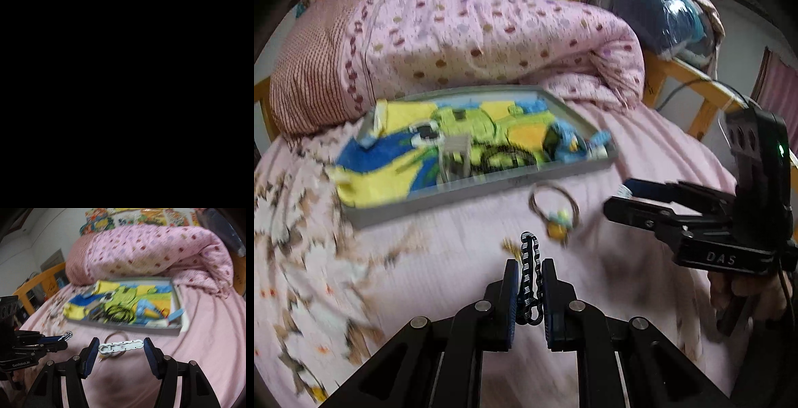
What's the range from the camera to the blue watch at x=146, y=306? (Unit: mm) No need to be exact. Answer in JSON.
Answer:
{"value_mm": 185}
What's the camera's distance to the pale grey hair clip at x=121, y=346? (Unit: mm) No need to be exact. Answer in JSON.
Answer:
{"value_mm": 113}
Report the depth value at pixel x=112, y=376. (Unit: mm) No need to be exact. Answer in JSON.
Answer:
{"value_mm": 139}
Camera distance of pixel x=53, y=363? (Unit: mm) No need to be exact. Answer in JSON.
Answer:
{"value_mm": 60}
